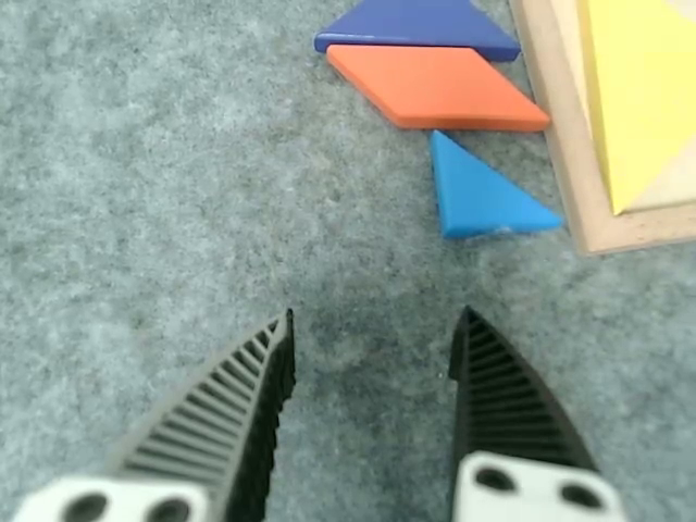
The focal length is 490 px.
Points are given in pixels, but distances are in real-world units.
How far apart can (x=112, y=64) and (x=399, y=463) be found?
0.161m

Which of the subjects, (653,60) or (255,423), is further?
(653,60)

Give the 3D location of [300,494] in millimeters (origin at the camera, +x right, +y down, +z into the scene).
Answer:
(-13, 64, 138)

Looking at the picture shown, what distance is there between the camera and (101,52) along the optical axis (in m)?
0.172

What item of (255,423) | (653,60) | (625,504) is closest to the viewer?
(255,423)

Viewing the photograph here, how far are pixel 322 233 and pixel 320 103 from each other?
45mm

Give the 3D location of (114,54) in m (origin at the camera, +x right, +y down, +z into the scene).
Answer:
(-0.081, -0.073, 0.171)

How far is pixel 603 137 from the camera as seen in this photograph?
0.495 feet

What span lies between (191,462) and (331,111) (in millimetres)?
119

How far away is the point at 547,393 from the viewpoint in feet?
0.316

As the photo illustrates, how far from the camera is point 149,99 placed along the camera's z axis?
6.57 inches

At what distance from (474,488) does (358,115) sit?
0.124 metres

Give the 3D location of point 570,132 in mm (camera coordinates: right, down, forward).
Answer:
(69, -41, 153)

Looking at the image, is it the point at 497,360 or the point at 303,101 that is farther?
the point at 303,101

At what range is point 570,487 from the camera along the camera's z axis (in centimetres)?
7.3

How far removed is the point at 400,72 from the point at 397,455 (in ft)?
0.384

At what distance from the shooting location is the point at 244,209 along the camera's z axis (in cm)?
15.7

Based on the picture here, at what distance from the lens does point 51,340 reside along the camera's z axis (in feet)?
0.491

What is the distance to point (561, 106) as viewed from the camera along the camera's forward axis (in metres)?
0.155

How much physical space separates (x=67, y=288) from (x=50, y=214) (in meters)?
0.026

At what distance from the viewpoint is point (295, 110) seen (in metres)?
0.165

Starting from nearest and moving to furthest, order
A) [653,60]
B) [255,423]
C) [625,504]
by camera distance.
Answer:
1. [255,423]
2. [625,504]
3. [653,60]

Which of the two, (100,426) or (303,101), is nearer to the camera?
(100,426)
